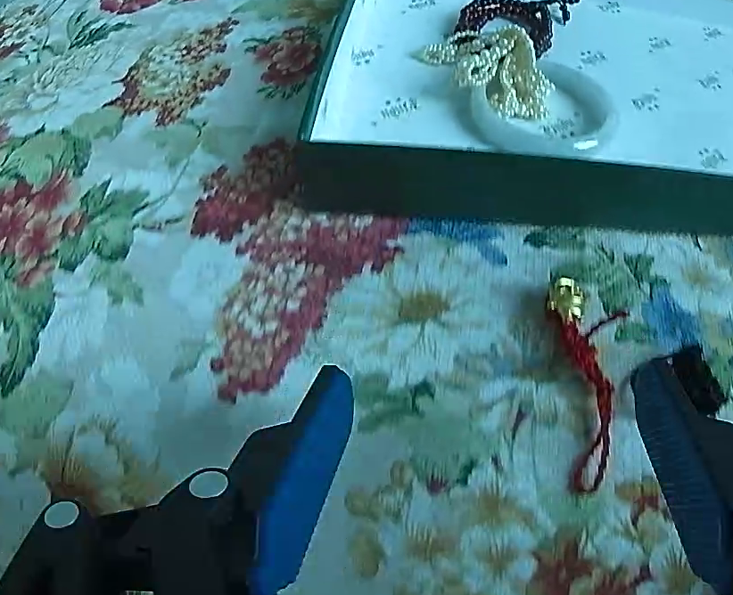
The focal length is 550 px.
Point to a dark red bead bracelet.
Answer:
(515, 13)

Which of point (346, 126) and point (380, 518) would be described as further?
point (346, 126)

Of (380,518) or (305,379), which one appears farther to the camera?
(305,379)

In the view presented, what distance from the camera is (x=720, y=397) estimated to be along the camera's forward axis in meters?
0.142

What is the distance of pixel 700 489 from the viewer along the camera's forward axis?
73 millimetres

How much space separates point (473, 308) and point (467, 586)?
0.297 feet

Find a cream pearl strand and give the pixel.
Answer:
(498, 69)

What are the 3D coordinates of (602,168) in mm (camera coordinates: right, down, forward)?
(78, -43, 168)

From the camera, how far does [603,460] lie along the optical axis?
14.2 centimetres

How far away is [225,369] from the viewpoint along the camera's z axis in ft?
0.566

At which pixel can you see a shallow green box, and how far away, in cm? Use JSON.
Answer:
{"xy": [631, 190], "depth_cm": 17.4}

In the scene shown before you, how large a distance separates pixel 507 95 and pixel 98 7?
1.027ft

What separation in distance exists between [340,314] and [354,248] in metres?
0.028

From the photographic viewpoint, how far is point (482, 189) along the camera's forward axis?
18.4cm

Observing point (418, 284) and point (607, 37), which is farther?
point (607, 37)

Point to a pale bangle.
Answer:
[542, 105]

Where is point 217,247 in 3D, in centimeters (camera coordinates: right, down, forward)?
(-5.7, -1.7, 20.0)

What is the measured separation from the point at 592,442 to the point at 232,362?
0.376ft

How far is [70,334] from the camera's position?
182 millimetres

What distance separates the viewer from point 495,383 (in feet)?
0.542

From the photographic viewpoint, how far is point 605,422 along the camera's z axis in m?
0.148
